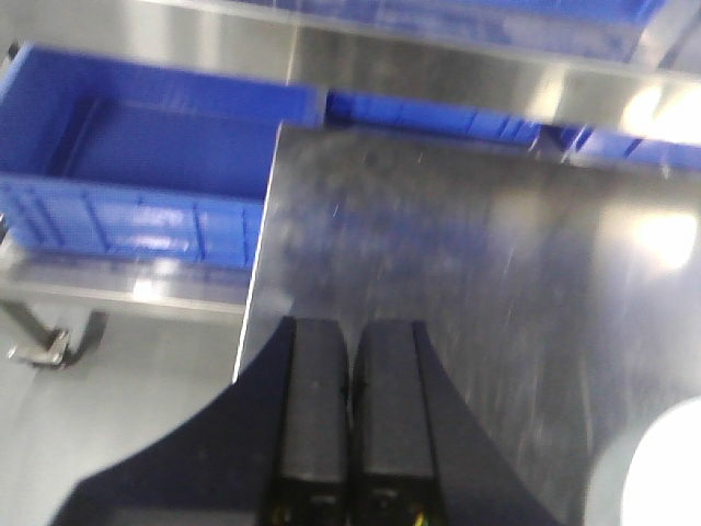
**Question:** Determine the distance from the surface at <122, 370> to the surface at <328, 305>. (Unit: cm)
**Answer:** 93.6cm

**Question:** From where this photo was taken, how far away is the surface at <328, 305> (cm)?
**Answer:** 37.5cm

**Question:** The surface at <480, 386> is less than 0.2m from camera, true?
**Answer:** no

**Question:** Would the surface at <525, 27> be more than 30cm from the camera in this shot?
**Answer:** yes

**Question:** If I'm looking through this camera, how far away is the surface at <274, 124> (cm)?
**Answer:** 100.4cm

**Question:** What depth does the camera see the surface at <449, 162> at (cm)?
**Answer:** 45.9cm

